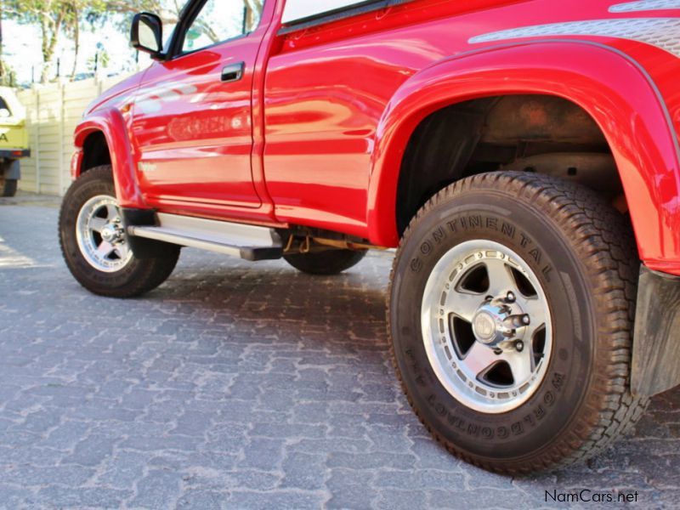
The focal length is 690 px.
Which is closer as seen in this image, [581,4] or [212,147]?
[581,4]

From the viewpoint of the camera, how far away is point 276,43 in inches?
134

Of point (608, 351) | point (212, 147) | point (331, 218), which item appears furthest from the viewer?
point (212, 147)

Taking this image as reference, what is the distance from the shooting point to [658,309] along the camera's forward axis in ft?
6.29

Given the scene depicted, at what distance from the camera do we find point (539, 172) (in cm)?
276

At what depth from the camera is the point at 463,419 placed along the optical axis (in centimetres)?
232

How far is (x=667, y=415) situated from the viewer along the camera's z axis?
9.27 ft

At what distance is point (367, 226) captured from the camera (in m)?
2.86

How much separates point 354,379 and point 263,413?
604 millimetres

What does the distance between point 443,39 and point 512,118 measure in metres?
0.41

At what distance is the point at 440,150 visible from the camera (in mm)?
2781

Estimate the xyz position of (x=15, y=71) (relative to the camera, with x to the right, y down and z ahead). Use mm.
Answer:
(-10567, -5969, 22453)

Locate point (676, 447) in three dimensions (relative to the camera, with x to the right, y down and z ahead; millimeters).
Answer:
(1224, 701, 2508)

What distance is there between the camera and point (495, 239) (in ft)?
7.38

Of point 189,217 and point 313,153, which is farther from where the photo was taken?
point 189,217

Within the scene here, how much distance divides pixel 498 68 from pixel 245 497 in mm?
1542

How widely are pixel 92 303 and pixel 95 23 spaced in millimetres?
20636

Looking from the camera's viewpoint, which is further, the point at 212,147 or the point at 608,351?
the point at 212,147

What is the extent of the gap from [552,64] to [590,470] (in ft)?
4.35

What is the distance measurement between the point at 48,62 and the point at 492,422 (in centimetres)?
2219

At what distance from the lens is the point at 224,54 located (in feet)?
12.2

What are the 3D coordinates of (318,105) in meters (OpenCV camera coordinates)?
(-0.10, -0.66, 3.04)

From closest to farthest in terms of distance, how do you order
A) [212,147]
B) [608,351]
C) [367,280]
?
1. [608,351]
2. [212,147]
3. [367,280]
